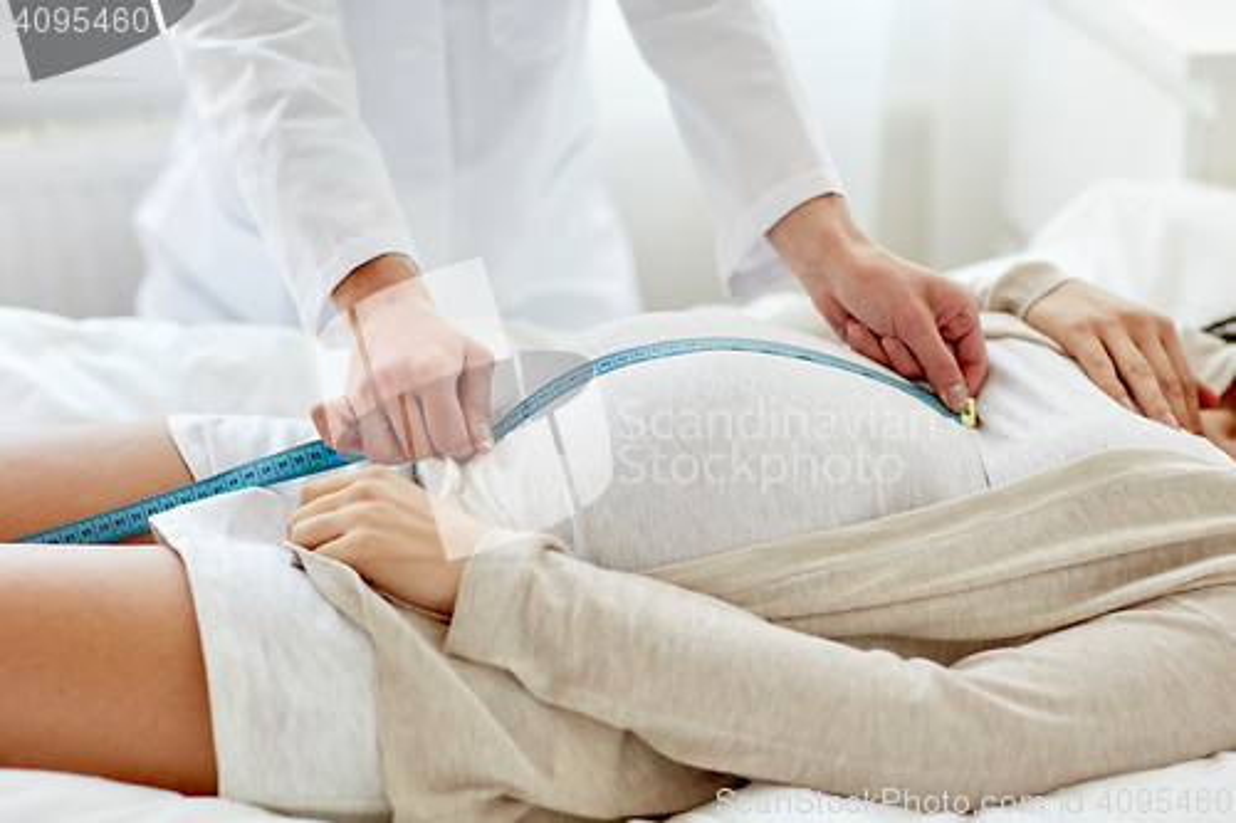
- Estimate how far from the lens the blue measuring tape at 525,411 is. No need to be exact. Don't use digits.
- thirty-six inches
